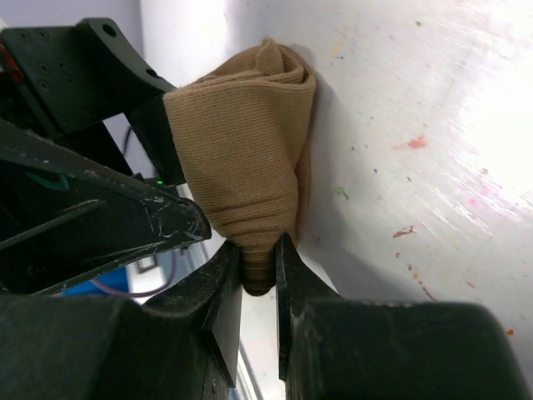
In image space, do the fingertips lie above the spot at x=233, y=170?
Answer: no
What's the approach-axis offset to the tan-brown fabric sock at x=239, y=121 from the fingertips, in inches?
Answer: 0.5 inches
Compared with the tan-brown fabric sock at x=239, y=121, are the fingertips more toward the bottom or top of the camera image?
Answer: bottom
